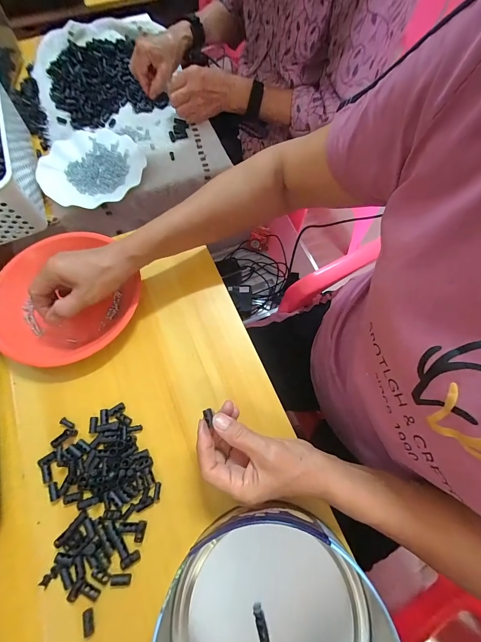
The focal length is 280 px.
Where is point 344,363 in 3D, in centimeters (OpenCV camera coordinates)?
(13.5, 5.7, 36.5)

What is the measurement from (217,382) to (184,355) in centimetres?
5.7

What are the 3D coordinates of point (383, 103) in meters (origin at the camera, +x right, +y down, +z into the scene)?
(0.112, -0.170, 0.220)

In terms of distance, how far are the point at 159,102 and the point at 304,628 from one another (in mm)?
940

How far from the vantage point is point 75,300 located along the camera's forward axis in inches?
12.94

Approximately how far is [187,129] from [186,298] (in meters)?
0.406

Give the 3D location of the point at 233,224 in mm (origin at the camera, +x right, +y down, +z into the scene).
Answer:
(-9, -122, 359)

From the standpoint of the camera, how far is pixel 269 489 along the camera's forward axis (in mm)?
261

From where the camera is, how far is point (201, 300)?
0.405m

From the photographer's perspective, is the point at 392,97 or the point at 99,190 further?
the point at 99,190

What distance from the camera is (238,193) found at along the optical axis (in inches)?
13.25

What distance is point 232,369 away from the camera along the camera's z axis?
37.1 centimetres

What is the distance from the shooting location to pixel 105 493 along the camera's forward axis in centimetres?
31.0

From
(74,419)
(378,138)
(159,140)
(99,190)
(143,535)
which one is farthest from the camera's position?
(159,140)

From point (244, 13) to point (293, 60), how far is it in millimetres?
194

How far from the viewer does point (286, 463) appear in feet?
0.872

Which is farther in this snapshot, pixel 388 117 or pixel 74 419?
pixel 74 419

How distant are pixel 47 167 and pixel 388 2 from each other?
1.952 feet

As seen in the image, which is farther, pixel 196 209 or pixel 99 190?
pixel 99 190

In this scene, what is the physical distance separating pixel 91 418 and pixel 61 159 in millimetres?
486

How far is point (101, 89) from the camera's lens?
0.599 m

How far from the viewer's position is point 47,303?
340mm

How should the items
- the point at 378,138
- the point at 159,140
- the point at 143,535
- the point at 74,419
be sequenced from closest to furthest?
the point at 378,138 → the point at 143,535 → the point at 74,419 → the point at 159,140
